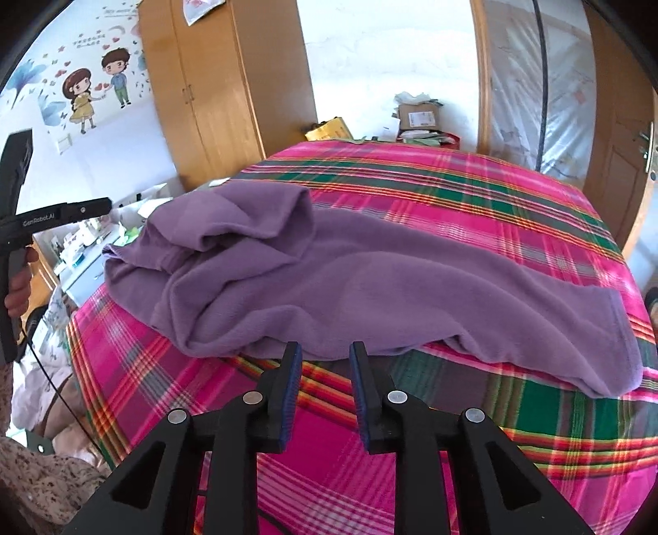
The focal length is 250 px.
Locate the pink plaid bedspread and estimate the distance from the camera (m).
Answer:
(452,185), 0.348 m

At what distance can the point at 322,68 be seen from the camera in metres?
1.090

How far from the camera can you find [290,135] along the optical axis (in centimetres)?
118.9

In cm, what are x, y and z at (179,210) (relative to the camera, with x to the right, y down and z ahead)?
(-14.7, -7.1, 21.2)

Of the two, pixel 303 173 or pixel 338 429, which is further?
pixel 303 173

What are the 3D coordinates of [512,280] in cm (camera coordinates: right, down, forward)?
(15.7, -0.2, 17.6)

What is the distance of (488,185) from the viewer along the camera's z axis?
34.4cm

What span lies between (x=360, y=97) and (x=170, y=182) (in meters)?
1.345

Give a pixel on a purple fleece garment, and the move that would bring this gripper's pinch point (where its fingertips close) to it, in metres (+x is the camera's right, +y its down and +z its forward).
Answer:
(370,280), offset (0.030, -0.039, 0.057)

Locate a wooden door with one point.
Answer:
[617,144]

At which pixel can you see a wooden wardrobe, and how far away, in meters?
[214, 82], 0.833 meters

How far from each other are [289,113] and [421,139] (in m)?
0.698

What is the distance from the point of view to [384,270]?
7.41 inches

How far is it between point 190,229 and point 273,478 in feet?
0.643

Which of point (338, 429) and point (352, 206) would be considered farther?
point (352, 206)

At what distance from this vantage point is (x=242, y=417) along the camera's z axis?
6.6 cm

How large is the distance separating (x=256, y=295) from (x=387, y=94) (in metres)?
1.411

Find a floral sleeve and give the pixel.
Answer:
[24, 473]

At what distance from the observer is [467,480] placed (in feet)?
0.153

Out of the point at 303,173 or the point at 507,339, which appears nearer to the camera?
the point at 507,339

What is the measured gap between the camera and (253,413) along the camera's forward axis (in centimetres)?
6.9

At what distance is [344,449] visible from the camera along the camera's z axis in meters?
0.128
